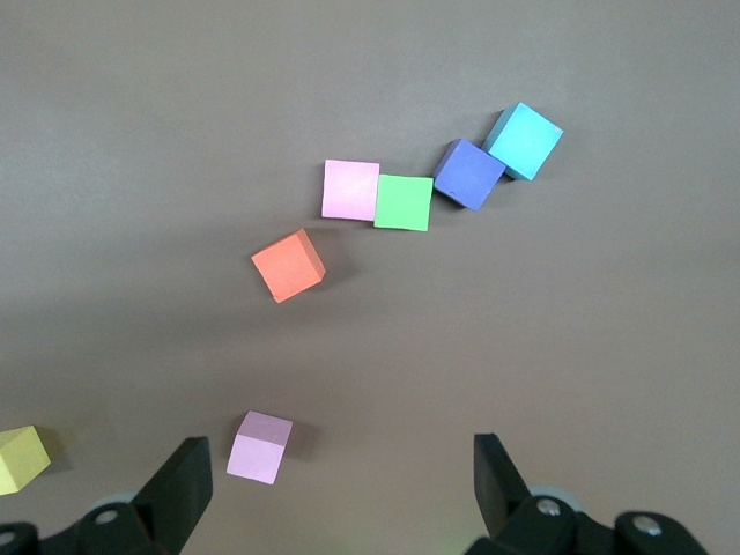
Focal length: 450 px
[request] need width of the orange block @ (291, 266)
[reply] Close to 0.066 metres.
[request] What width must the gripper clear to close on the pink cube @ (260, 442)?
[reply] Approximately 0.063 metres.
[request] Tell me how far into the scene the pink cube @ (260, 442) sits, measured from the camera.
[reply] Looks like 0.565 metres.
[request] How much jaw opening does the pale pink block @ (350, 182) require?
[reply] 0.057 metres, roughly.
